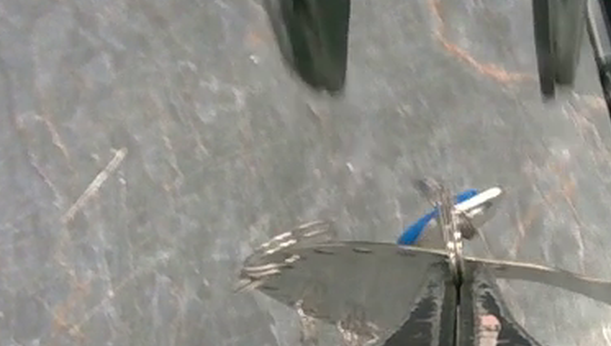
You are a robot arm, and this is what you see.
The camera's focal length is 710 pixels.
Relative to the camera, the spot at (233, 299) sits at a depth of 19.9 in.
The scene depth at the spot at (318, 171) is 21.0 in.
A string stretched from the spot at (23, 27) to the spot at (444, 158) would measure 15.7 in.
The distance of the spot at (233, 299) from the spot at (318, 171) is about 4.3 in.
The distance between the camera and the spot at (362, 140) comes out to 21.0 in.
How much farther the spot at (228, 51) is than the spot at (444, 158) from the camera: 4.0 in.
Weighing the spot at (23, 27) against the spot at (520, 13) for camera distance, the nearer is the spot at (520, 13).
The distance from the spot at (228, 51) to the spot at (520, 13) is 9.4 in.
